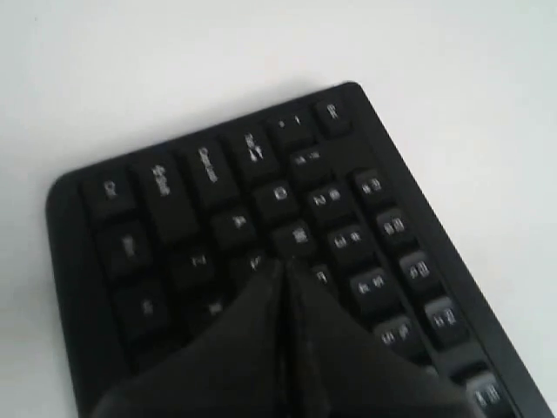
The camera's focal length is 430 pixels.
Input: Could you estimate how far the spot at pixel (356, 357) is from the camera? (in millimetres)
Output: 67 mm.
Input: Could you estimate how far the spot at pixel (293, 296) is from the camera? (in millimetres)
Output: 92 mm.
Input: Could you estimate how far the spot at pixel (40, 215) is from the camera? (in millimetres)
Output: 175 mm.
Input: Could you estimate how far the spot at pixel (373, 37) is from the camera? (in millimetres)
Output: 223 mm.
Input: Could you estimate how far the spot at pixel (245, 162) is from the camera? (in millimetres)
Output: 170 mm.
